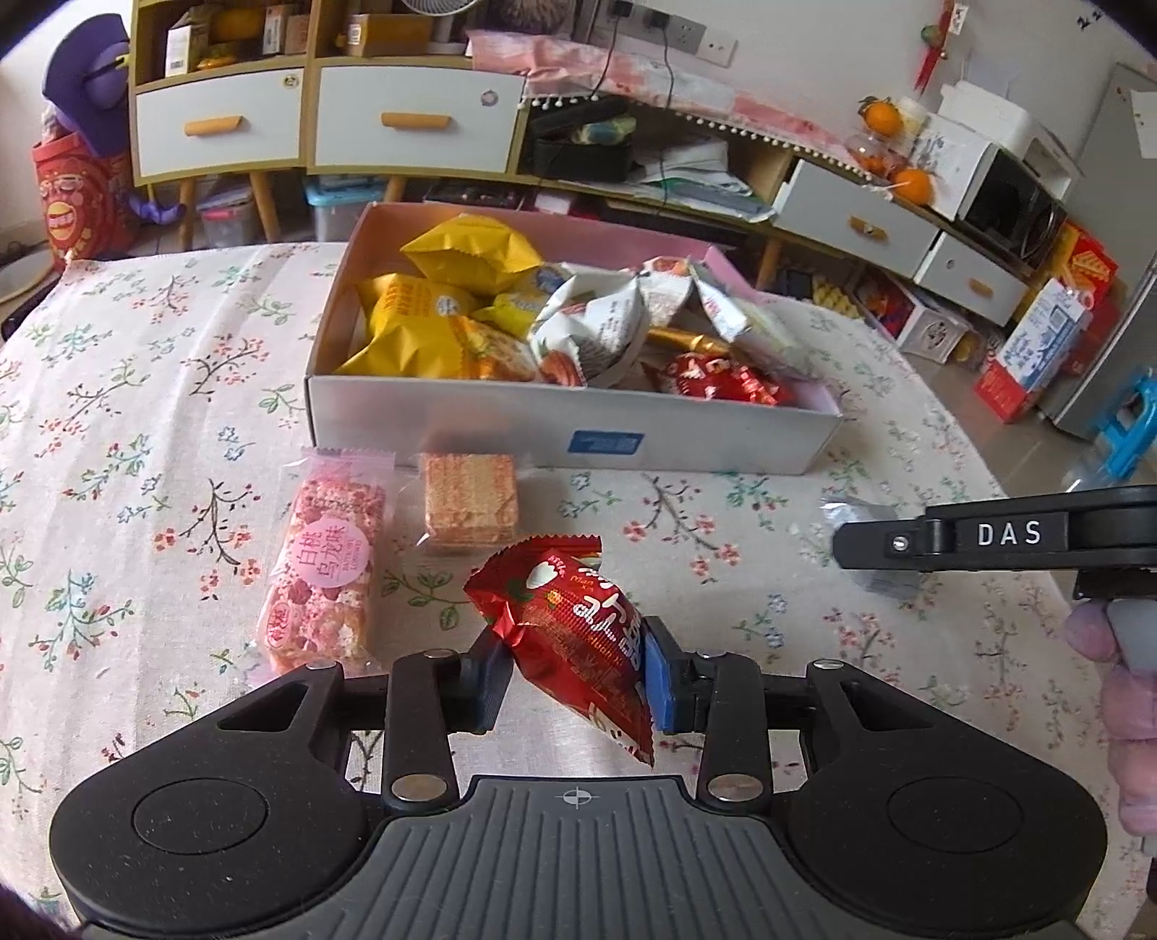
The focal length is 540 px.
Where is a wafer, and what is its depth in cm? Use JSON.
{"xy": [471, 500], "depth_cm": 20.0}
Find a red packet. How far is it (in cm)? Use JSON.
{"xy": [572, 637], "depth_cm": 12.8}
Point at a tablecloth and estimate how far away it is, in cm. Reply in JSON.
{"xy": [145, 406], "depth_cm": 21.3}
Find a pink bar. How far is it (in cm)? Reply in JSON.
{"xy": [326, 572], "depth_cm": 16.1}
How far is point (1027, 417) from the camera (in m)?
1.360
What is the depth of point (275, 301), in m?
0.287
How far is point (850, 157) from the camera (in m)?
0.905
